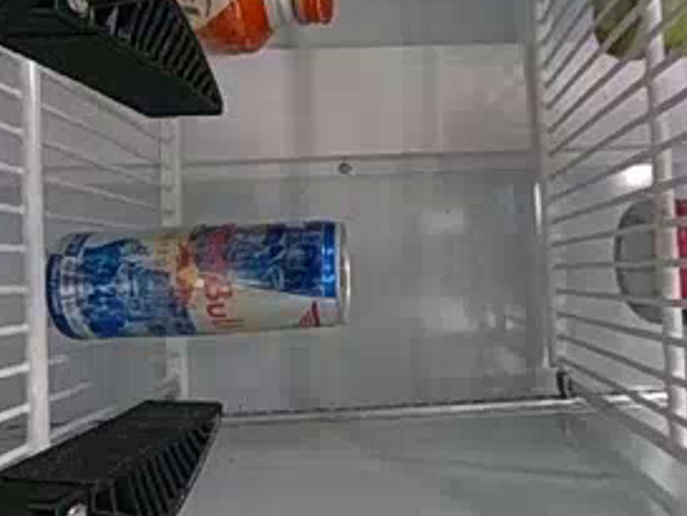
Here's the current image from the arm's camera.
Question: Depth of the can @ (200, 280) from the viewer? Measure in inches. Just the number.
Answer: 9.4

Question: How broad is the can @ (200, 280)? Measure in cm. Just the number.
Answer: 4.8

